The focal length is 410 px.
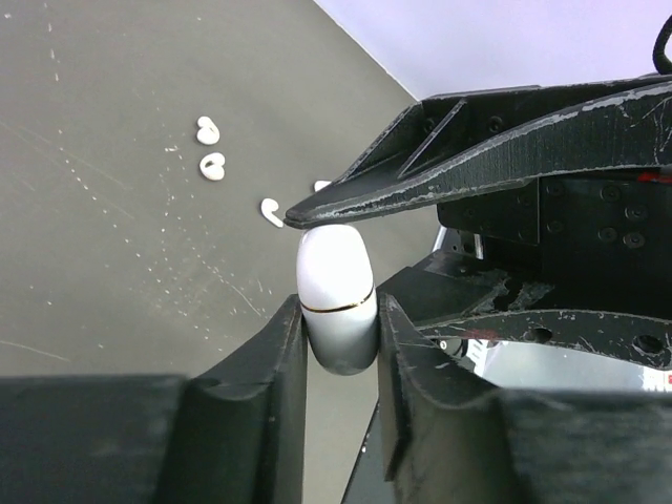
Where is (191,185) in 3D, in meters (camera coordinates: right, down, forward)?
(-0.142, -0.064, 0.387)

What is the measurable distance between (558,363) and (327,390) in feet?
1.245

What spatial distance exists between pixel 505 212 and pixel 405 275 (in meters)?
0.050

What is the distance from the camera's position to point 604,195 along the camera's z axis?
137mm

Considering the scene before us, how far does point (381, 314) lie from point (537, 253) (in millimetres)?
85

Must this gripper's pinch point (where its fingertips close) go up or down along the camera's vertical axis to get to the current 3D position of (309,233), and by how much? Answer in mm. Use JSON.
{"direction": "up", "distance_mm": 25}

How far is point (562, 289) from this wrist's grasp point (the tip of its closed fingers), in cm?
8.2

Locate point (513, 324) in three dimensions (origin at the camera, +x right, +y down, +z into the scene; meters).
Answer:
(0.063, 0.027, 0.150)

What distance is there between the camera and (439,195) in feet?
0.428

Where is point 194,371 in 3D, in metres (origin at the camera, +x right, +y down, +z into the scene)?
(-0.123, 0.099, 0.342)

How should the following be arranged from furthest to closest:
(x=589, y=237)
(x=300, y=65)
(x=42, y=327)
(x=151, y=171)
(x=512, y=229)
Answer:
(x=300, y=65) → (x=151, y=171) → (x=42, y=327) → (x=512, y=229) → (x=589, y=237)

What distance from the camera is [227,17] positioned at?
1.535ft

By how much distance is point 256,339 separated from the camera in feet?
0.333

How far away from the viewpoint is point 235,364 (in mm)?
86

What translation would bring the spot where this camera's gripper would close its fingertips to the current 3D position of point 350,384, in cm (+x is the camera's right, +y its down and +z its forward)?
(0.8, 11.6, 26.9)

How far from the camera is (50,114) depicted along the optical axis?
0.338 m

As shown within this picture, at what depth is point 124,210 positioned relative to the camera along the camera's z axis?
13.69 inches

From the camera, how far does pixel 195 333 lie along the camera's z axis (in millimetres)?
351

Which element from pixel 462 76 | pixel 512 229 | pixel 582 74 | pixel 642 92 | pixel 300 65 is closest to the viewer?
pixel 642 92

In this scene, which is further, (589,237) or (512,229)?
(512,229)

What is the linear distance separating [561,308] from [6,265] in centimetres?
35.3

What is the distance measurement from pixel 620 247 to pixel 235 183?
347 mm

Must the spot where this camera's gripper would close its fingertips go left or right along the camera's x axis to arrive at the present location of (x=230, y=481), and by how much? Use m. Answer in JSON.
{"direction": "left", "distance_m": 0.016}

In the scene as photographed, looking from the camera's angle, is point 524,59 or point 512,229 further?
point 524,59

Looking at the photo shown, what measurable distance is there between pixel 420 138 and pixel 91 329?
28.4cm

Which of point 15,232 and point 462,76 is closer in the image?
point 15,232

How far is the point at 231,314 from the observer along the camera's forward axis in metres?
0.372
